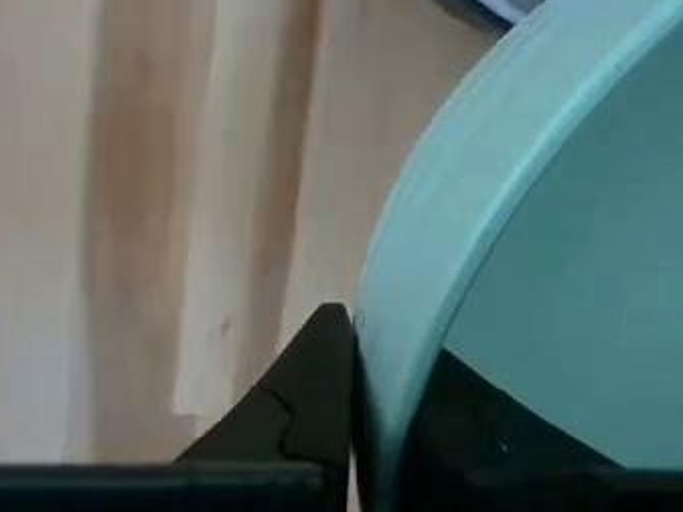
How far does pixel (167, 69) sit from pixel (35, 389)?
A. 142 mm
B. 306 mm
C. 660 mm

A

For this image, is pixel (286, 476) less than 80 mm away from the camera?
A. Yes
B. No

A

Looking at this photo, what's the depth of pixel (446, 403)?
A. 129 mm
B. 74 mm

B

